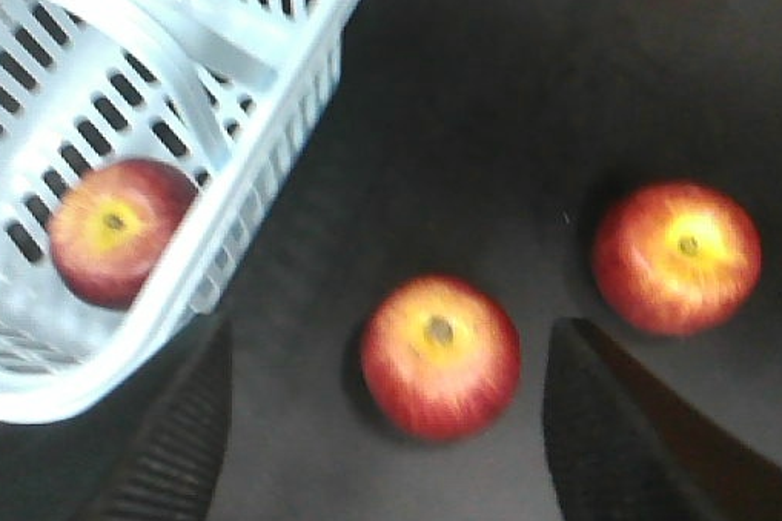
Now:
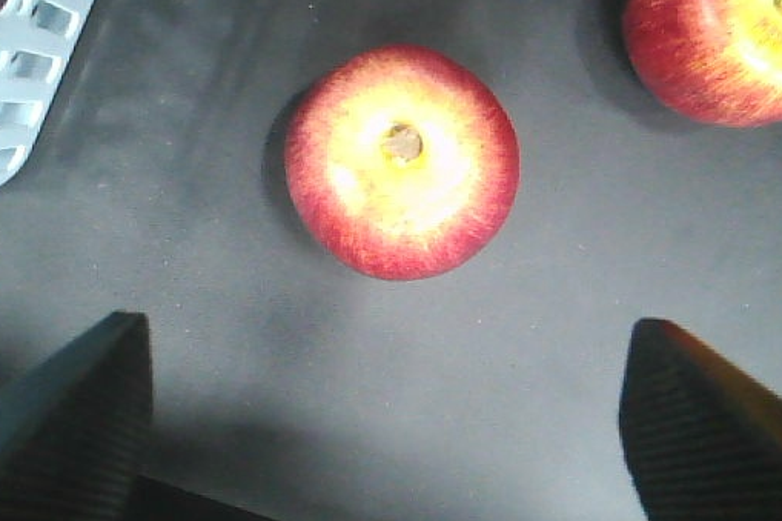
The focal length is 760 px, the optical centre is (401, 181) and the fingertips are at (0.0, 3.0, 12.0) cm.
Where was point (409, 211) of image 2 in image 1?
[444, 376]
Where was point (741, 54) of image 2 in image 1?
[660, 278]
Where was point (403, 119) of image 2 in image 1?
[439, 315]
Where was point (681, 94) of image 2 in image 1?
[631, 309]
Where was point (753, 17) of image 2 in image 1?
[664, 255]
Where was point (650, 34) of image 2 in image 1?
[606, 270]
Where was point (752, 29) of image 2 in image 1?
[664, 262]
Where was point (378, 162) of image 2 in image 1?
[423, 343]
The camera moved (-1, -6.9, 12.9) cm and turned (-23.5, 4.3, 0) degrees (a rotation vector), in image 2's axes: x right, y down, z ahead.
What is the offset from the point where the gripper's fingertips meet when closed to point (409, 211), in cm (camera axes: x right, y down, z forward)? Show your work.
In image 1: (444, 376)
Lens distortion: small
With the camera's turn undone = (444, 376) rotated by (23.5, -4.3, 0) degrees = (386, 59)
Parallax in y = 59 - 211 = -152 px
Pixels from centre = 59 - 181 = -122 px
Depth = (focal length · move down - pixels from centre · move ahead) / parallax = (760 · (-6.9) - (-122) · 12.9) / (-152) = (-5244 - (-1573.8)) / (-152) = -3670.2 / (-152) = 24.1 cm
Right of the camera = (x - centre x) · depth / focal length = (409 - 401) · 24.1 / 760 = 0.3 cm
Down from the camera = (y - centre y) · depth / focal length = (211 - 181) · 24.1 / 760 = 1.0 cm
Offset = (right, down, depth) - fingertips = (0.3, 1.0, 24.1) - (0.0, 3.0, 12.0) = (0.3, -2.0, 12.1) cm
Between the fingers? no
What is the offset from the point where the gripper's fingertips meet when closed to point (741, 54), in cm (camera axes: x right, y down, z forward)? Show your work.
In image 1: (660, 278)
Lens distortion: small
With the camera's turn undone = (660, 278) rotated by (23.5, -4.3, 0) degrees = (604, -39)
Parallax in x = 604 - 741 = -137 px
Pixels from centre = 604 - 401 = 203 px
Depth = (focal length · move right - pixels from centre · move ahead) / parallax = (760 · (-1) - 203 · 12.9) / (-137) = (-760 - 2618.7) / (-137) = -3378.7 / (-137) = 24.7 cm
Right of the camera ≈ 10.9 cm
Down from the camera ≈ -4.1 cm
Offset = (right, down, depth) - fingertips = (10.9, -4.1, 24.7) - (0.0, 3.0, 12.0) = (10.9, -7.1, 12.7) cm
Between the fingers? no
